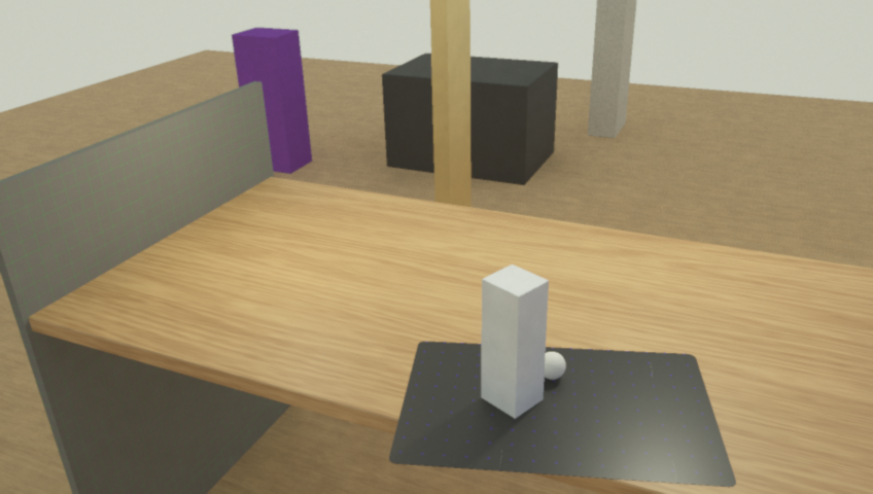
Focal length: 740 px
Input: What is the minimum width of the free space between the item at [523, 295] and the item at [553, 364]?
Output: 0.031 metres
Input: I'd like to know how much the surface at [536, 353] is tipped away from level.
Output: 90°
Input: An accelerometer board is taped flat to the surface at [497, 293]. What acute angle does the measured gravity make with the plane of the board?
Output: 1°
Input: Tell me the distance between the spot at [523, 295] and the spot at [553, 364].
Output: 0.183 metres
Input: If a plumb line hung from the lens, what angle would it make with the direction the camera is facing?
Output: 63°
